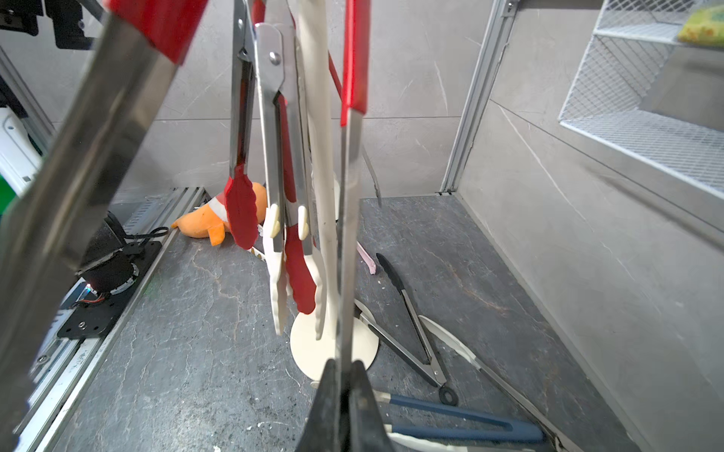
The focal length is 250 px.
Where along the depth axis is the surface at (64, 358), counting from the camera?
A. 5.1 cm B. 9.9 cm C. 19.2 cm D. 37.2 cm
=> D. 37.2 cm
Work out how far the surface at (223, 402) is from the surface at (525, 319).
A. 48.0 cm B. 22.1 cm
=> A. 48.0 cm
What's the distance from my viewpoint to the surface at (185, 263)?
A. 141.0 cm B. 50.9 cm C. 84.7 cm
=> B. 50.9 cm
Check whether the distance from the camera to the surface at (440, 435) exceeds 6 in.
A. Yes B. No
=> A. Yes
